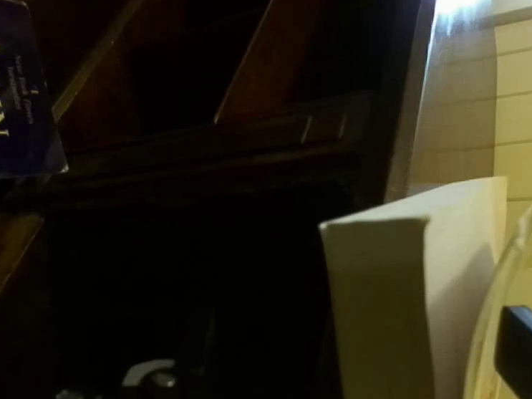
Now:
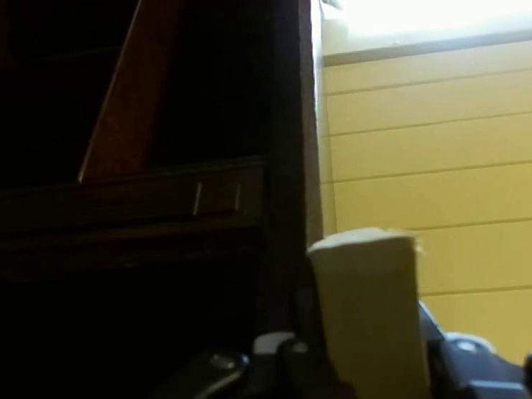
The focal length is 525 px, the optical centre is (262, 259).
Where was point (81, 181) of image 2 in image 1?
[216, 122]
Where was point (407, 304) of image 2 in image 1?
on the gripper
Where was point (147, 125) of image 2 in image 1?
[286, 80]
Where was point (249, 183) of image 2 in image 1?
[355, 115]
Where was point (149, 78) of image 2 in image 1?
[291, 37]
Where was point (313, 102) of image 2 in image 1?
[427, 36]
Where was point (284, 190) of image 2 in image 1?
[383, 117]
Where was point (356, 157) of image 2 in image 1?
[523, 118]
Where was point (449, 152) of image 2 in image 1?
out of view
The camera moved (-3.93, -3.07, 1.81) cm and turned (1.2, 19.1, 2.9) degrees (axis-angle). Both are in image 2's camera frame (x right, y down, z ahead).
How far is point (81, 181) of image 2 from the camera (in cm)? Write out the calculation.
Same point in image 1: (216, 122)
Lens distortion: small
Corrected for the turn = (216, 122) rotated by (-1.2, -19.1, -2.9) degrees = (20, 129)
Disparity in x = 20 - 81 = -61 px
Pixels from centre = 20 - 262 = -242 px
Depth = (focal length * move right - pixels from centre * move ahead) / disparity = (525 * (-3.93) - (-242) * 1.81) / (-61) = (-2063.25 - (-438.02)) / (-61) = -1625.23 / (-61) = 26.6 cm
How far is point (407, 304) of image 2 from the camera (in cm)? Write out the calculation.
Same point in image 1: it moves with the camera, so can't triangulate
Depth by eye ~ 12.7 cm
